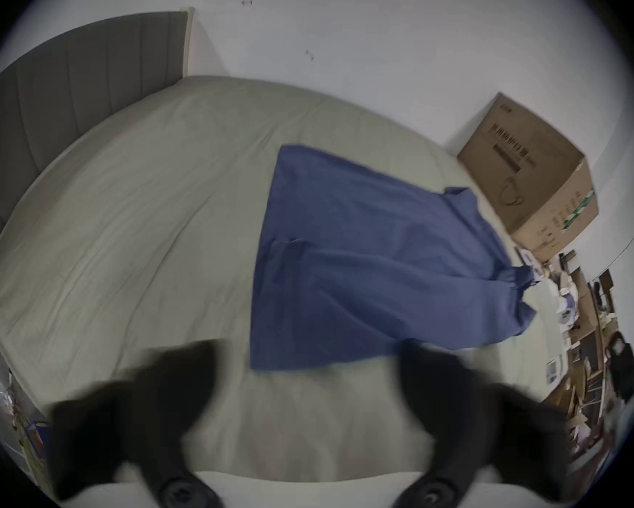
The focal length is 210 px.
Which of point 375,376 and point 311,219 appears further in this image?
point 311,219

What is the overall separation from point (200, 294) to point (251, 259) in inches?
2.66

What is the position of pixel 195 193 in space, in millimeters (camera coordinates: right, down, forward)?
(-166, -83, 243)

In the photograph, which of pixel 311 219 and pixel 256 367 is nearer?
pixel 256 367

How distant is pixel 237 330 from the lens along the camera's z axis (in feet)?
0.574

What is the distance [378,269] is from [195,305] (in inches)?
8.56

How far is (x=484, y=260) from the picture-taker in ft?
1.244

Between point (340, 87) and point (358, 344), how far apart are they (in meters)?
0.990

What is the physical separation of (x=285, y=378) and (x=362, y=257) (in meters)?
0.169

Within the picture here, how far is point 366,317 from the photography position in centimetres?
21.6

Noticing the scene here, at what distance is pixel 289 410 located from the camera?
14.9cm

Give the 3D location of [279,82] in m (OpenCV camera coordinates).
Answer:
(-0.161, -0.771, 0.705)

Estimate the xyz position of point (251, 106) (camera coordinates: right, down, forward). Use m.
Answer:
(-0.174, -0.403, 0.450)

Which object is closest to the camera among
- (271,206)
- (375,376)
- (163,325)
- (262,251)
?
(163,325)

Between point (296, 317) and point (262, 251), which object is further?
point (262, 251)

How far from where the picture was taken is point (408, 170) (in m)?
0.478

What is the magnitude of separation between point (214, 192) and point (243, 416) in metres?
0.267

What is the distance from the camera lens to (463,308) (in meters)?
0.271

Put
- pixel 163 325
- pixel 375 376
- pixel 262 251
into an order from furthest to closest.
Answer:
pixel 262 251 > pixel 375 376 > pixel 163 325

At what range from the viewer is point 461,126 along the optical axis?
778 millimetres

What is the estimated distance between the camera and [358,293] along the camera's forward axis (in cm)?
23.0

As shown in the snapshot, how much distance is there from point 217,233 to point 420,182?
47.8cm

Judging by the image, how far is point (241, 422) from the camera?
0.131 meters
